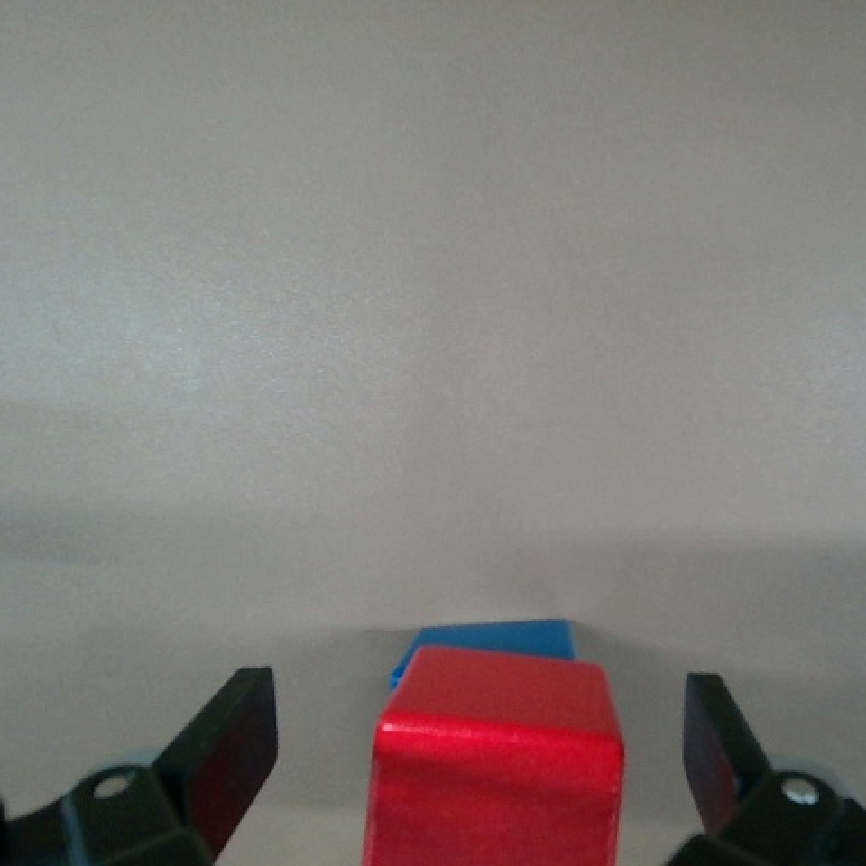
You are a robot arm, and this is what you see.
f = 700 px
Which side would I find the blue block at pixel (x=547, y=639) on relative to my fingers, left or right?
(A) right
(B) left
A
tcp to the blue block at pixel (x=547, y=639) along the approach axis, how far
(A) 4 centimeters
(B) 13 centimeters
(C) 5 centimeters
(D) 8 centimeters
C
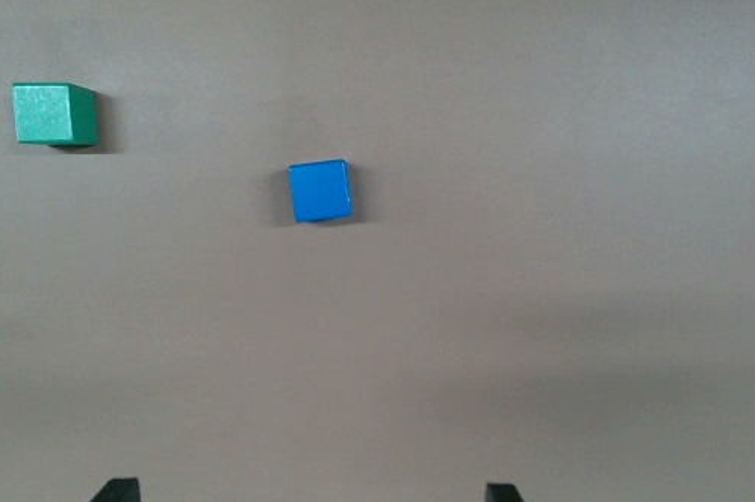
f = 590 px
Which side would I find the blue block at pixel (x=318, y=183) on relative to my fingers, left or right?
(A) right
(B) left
B
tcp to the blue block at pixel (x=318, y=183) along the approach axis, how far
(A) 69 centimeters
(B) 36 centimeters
B
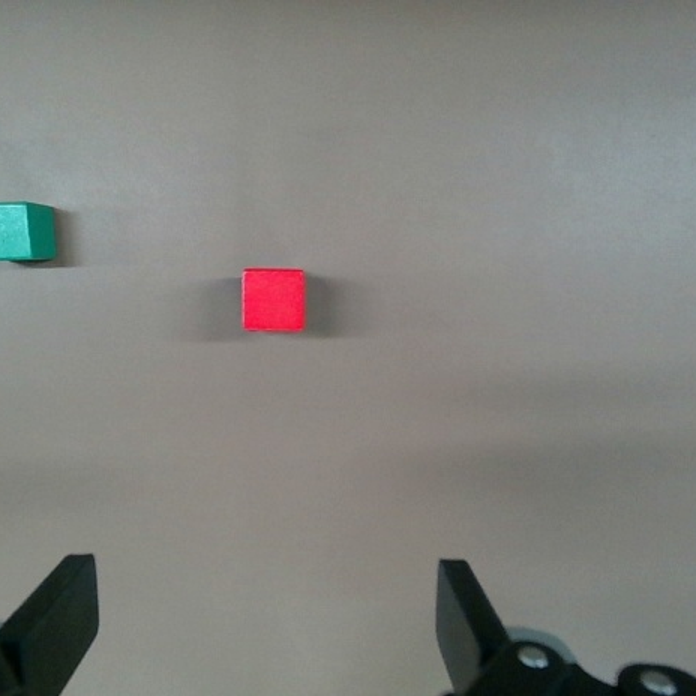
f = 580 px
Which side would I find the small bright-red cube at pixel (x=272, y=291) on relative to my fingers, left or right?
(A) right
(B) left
B
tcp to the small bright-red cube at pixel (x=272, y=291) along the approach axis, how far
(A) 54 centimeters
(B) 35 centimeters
B
